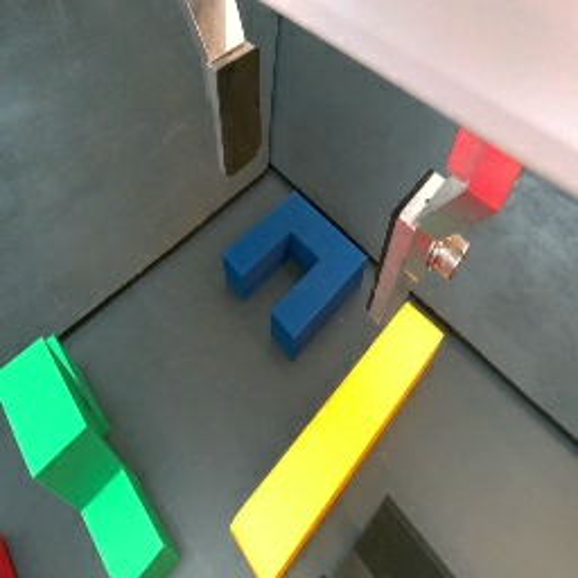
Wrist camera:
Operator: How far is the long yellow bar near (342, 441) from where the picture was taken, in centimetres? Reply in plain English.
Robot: The distance between the lens and the long yellow bar near (342, 441) is 25.1 centimetres.
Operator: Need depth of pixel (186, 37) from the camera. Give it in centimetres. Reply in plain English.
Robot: The camera sees pixel (186, 37) at a depth of 37.3 centimetres.
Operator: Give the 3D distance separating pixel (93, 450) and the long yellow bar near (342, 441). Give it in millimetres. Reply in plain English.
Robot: The real-world distance between pixel (93, 450) and the long yellow bar near (342, 441) is approximately 160 millimetres.
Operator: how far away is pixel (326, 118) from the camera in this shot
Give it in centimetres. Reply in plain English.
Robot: Relative to the camera, pixel (326, 118) sits at a depth of 40.2 centimetres.
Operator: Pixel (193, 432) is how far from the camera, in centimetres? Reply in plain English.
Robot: Pixel (193, 432) has a depth from the camera of 29.2 centimetres.
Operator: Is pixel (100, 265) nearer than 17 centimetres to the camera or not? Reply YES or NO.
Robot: NO
